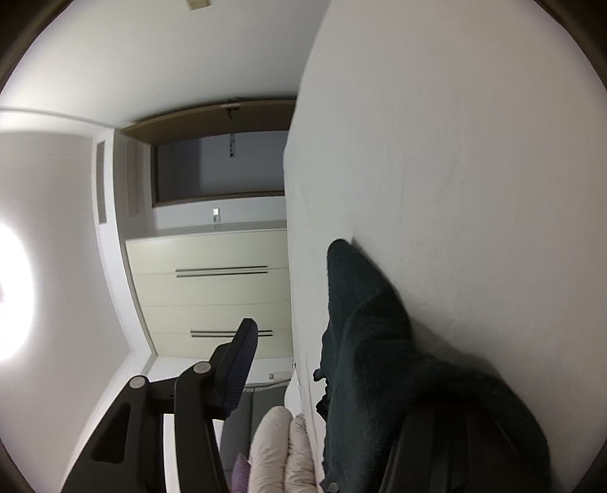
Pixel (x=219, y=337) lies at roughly 2.56m from the camera.
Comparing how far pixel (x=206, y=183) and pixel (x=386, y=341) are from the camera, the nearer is pixel (x=386, y=341).
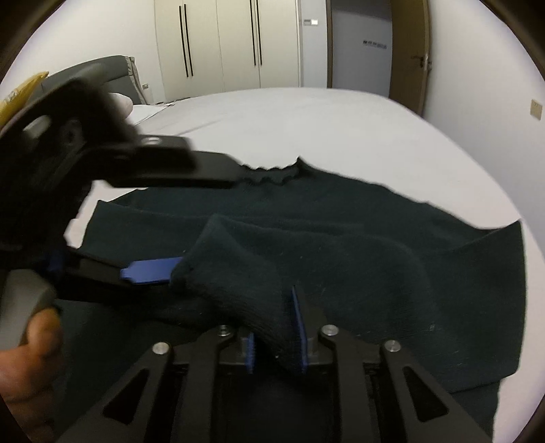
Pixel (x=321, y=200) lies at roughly 0.23m from the camera.
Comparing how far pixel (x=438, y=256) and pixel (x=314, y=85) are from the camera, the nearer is pixel (x=438, y=256).
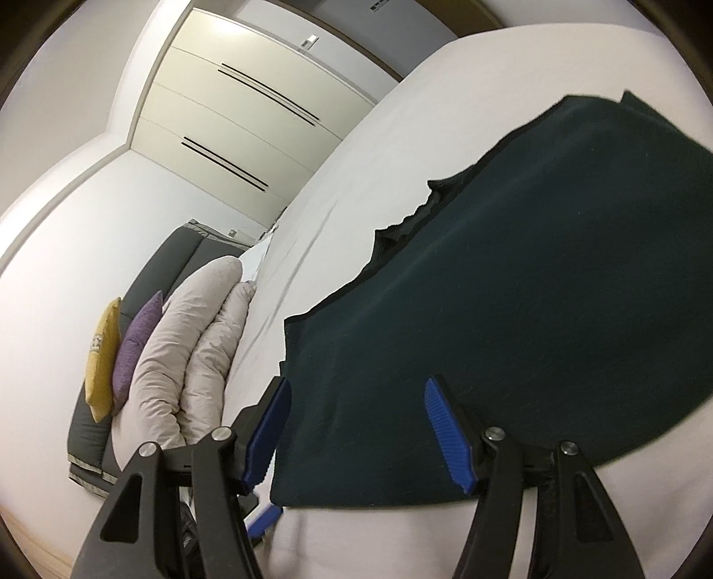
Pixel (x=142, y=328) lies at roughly 0.74m from the camera.
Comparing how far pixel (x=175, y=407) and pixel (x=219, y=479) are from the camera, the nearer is pixel (x=219, y=479).
